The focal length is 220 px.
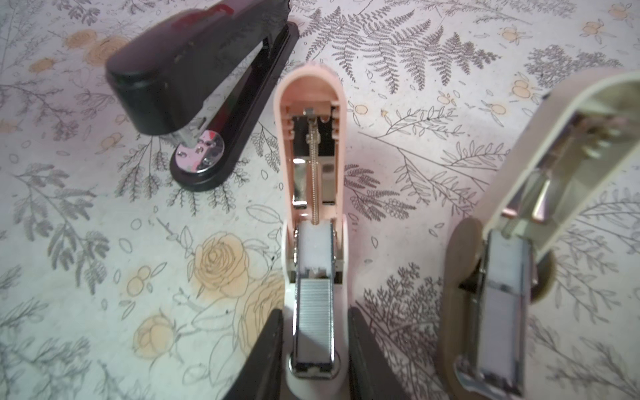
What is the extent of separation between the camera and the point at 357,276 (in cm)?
10.7

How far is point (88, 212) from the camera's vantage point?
0.428ft

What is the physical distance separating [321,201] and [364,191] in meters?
0.04

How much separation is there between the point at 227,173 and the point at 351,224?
78 mm

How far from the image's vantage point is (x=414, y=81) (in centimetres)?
16.1

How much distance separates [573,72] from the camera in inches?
6.19

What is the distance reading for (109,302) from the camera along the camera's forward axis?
108mm

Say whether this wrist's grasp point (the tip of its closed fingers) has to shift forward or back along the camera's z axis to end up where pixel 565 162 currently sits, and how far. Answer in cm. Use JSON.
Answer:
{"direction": "back", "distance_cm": 2.2}

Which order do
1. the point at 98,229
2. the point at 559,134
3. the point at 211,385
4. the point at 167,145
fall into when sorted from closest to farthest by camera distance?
the point at 559,134 < the point at 211,385 < the point at 98,229 < the point at 167,145

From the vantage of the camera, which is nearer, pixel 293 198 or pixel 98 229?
pixel 293 198

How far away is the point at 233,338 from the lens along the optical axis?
0.325ft

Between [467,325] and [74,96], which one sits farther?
[74,96]

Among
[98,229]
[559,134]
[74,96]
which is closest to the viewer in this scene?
[559,134]

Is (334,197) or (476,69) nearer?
(334,197)

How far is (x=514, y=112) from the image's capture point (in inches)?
5.70

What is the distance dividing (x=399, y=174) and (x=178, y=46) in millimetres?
120

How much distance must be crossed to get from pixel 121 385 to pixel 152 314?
0.084 ft

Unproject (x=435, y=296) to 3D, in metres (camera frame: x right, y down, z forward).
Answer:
(0.054, 0.044, 0.102)

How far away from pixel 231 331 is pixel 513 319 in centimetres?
11.1

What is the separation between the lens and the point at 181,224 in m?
0.12

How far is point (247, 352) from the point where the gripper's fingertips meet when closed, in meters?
0.03

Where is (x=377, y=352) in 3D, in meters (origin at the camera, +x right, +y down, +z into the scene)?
(0.019, 0.046, 0.070)

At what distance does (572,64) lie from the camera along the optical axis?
0.526 feet

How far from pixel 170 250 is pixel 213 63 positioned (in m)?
0.09

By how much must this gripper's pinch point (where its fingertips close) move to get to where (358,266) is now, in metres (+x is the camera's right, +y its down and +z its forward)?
(0.022, -0.018, 0.015)

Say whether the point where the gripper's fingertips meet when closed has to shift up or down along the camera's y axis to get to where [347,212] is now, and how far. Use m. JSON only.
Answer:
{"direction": "up", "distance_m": 0.041}

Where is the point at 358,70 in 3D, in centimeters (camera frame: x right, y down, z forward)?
(3.2, -8.7, 17.0)
